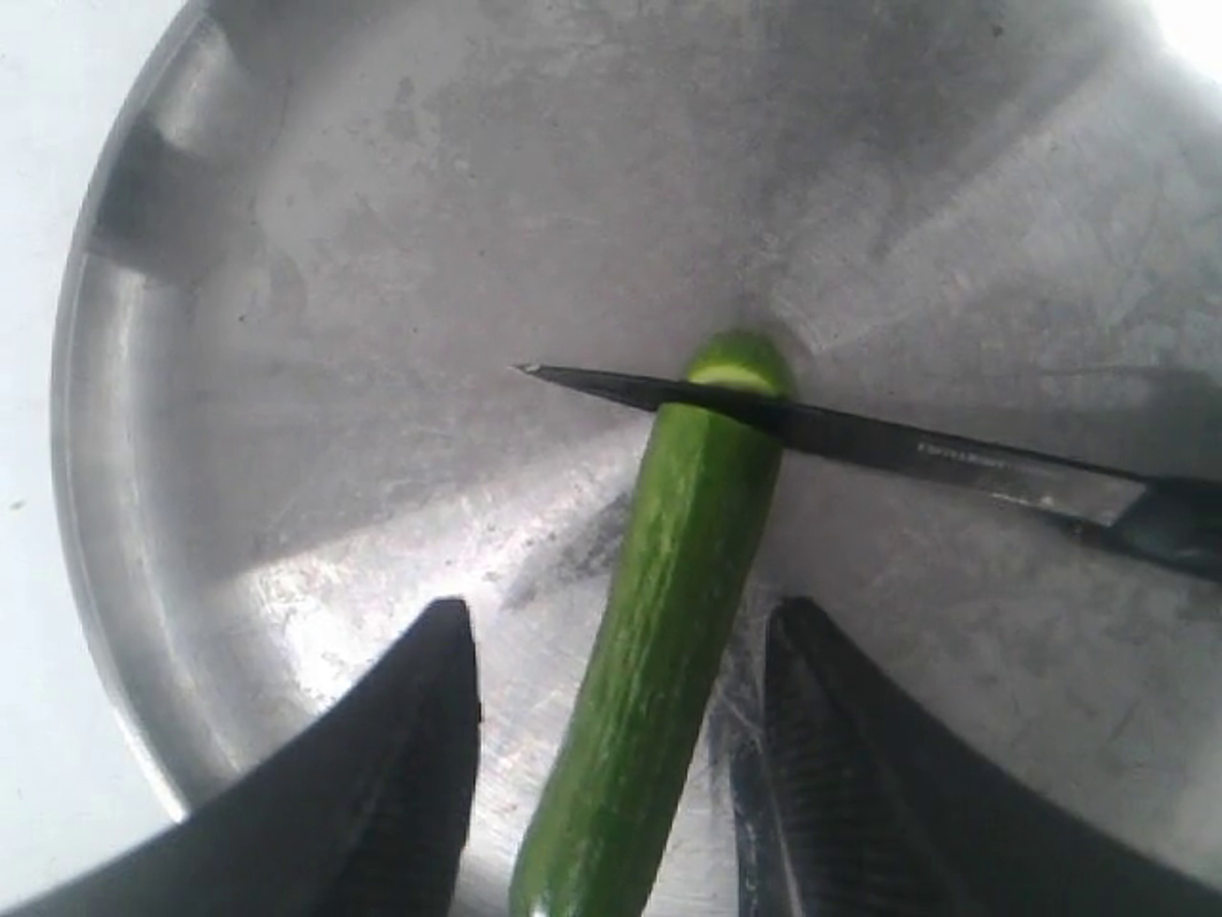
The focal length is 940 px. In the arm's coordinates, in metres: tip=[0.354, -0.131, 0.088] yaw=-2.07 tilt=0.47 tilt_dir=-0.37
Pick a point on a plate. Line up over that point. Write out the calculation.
Plate: pixel (363, 205)
Where the gripper would land: (635, 615)
Offset right in the picture ≈ -0.056 m
Offset up in the picture ≈ 0.082 m
Picture right, in the arm's axes = (cos(yaw), sin(yaw)) = (cos(-2.07), sin(-2.07)) = (-0.479, -0.878)
Picture up, in the arm's axes = (-sin(yaw), cos(yaw)) = (0.878, -0.479)
Move = offset right × picture right + offset up × picture up = -0.056 × (-0.479, -0.878) + 0.082 × (0.878, -0.479) = (0.099, 0.010) m
New position = tip + move = (0.354, -0.131) + (0.099, 0.010) = (0.453, -0.121) m
Distance to move = √(0.099² + 0.010²) = 0.100 m
Already lined up (within 0.02 m)? 0.100 ≥ 0.02, so no
